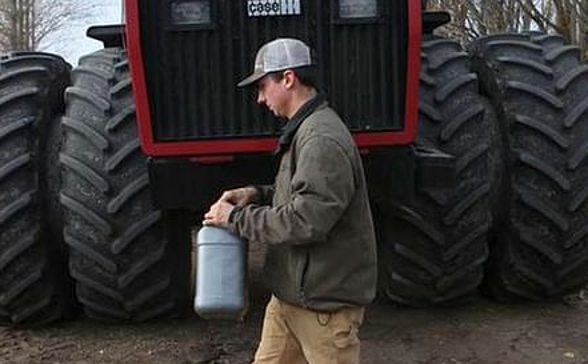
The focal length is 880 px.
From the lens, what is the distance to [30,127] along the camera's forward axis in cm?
452

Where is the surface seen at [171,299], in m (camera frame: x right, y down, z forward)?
(-0.66, 0.63, 4.69)

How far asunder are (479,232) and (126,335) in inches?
79.6

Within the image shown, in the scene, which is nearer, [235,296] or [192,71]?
[235,296]

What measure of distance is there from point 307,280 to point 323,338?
0.66ft

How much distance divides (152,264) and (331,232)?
179 cm

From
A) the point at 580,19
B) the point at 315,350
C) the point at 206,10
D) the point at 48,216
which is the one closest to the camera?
the point at 315,350

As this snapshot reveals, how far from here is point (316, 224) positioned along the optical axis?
9.03ft

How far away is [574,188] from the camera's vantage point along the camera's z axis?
4714mm

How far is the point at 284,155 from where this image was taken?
304cm

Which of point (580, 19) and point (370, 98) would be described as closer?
point (370, 98)

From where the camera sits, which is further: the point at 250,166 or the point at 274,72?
the point at 250,166

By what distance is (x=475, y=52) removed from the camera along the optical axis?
5.23 m

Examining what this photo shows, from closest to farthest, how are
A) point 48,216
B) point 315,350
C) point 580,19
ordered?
point 315,350
point 48,216
point 580,19

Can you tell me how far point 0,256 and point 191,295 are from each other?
1.12 metres

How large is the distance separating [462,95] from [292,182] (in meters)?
2.05

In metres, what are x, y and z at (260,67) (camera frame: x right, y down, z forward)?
(-0.11, -0.38, 2.96)

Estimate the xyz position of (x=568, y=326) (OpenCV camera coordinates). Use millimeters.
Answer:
(1556, 817, 4987)

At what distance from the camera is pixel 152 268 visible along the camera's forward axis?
4.48 m

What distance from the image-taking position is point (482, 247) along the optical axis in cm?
471

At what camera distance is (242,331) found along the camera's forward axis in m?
4.94

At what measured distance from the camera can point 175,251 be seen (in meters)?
4.59

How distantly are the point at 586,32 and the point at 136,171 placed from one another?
983 inches
